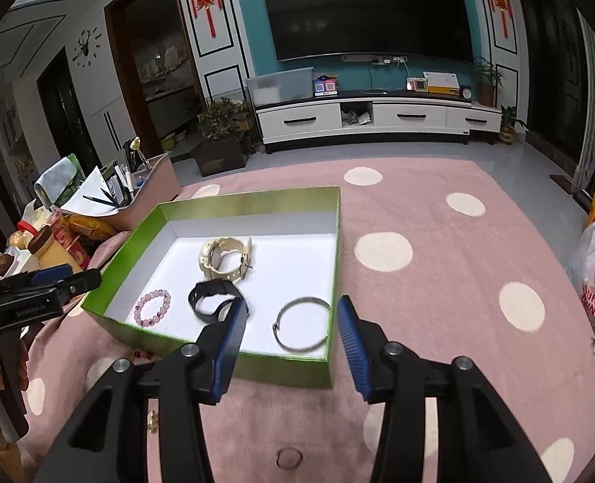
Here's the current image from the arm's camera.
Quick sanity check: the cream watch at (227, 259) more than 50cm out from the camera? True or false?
false
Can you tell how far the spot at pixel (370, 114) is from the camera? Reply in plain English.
The camera is 160.3cm from the spot at pixel (370, 114).
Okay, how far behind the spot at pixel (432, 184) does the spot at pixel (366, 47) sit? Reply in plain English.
The spot at pixel (366, 47) is farther by 101.1cm.
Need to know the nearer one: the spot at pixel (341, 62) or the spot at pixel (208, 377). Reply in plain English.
The spot at pixel (208, 377).
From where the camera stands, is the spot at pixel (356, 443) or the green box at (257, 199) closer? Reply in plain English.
It's the spot at pixel (356, 443).
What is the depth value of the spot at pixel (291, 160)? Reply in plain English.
Maybe 169.3cm.
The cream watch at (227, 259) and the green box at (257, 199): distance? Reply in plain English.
Straight line: 9.1cm.
